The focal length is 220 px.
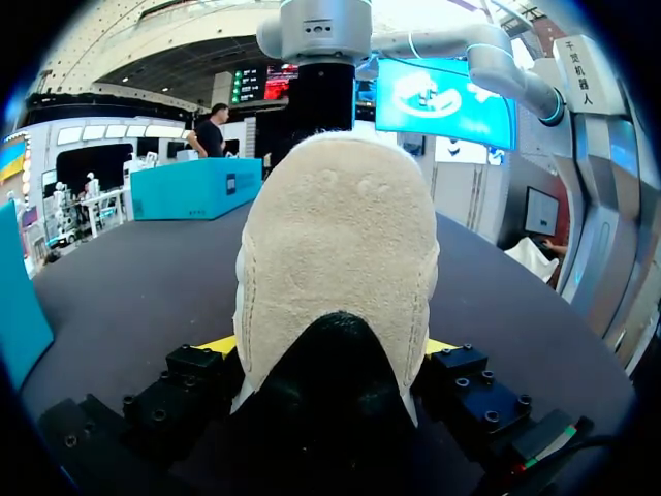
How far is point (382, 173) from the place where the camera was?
71 millimetres

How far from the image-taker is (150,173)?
386mm

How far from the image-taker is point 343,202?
0.233 feet

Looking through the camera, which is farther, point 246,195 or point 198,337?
point 246,195

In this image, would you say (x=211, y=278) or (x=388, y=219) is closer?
(x=388, y=219)

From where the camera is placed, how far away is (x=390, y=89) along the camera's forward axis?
1.237m

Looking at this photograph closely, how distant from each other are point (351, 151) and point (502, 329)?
0.209 metres

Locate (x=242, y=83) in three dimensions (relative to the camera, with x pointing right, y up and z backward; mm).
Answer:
(-2818, 5548, -5113)

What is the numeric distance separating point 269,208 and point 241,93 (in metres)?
7.836

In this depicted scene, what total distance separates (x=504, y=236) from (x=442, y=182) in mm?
3100

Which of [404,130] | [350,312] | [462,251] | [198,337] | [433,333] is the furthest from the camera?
[404,130]

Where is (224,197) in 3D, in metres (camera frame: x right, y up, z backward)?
(-0.254, 0.135, -0.481)

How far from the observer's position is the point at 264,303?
7.0cm

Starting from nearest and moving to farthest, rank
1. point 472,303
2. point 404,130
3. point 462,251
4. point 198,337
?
point 198,337 < point 472,303 < point 462,251 < point 404,130

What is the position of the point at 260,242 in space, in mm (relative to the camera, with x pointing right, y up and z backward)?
(-23, 4, -73)

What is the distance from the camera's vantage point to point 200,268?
9.19 inches

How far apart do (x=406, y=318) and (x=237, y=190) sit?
58.8 centimetres

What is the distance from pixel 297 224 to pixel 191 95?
8.441 meters

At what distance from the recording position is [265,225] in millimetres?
73

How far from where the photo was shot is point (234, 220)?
1.429 ft

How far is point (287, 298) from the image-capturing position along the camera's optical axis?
0.070 m

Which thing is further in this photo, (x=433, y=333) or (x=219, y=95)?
(x=219, y=95)

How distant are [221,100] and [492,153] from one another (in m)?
7.578
